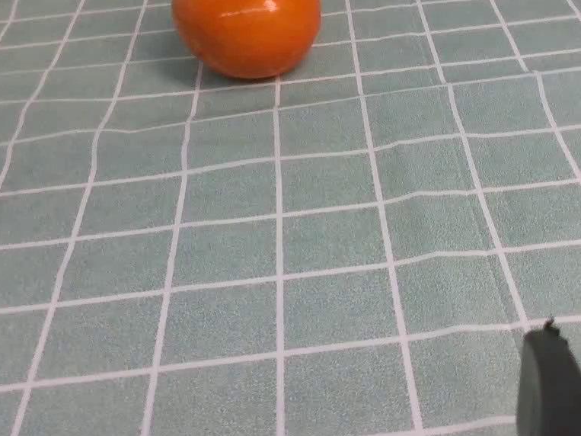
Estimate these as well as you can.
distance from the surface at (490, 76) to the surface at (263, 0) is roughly 13.4 centimetres
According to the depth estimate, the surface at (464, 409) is 23.8 centimetres from the camera.
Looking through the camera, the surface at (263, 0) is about 37.8 centimetres away.
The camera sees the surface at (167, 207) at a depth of 34.2 centimetres.
